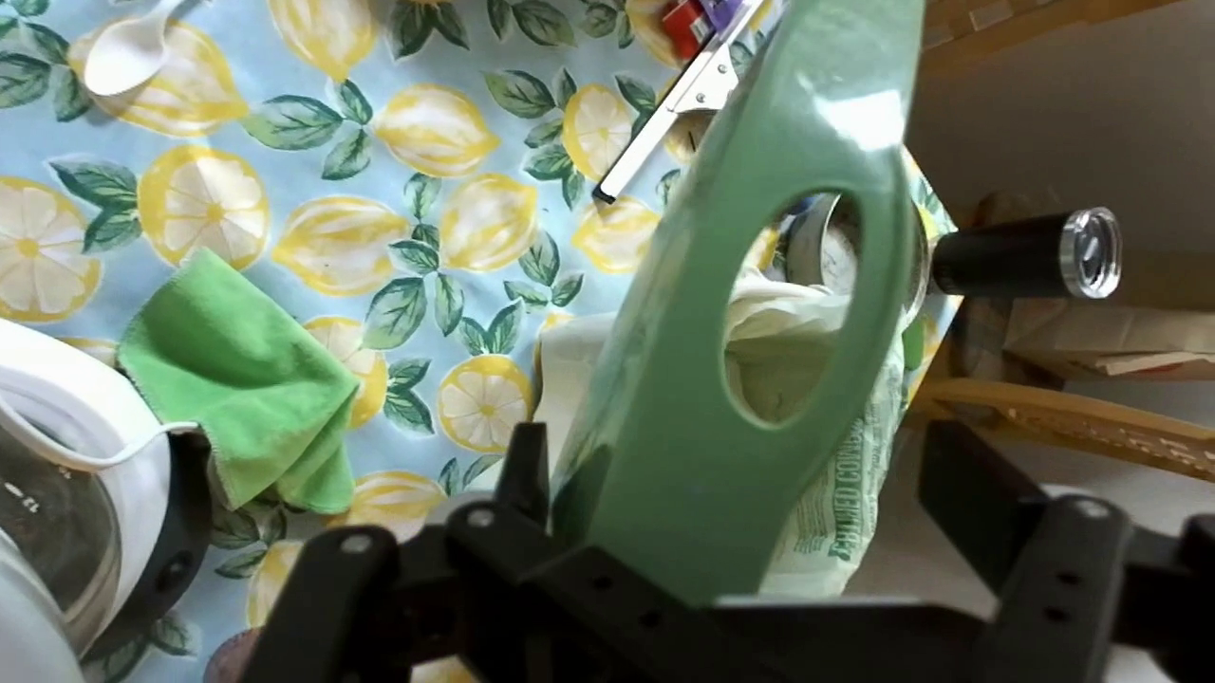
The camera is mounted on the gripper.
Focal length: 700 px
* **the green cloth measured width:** 0.088 m
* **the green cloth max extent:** 0.169 m
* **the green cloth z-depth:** 0.418 m
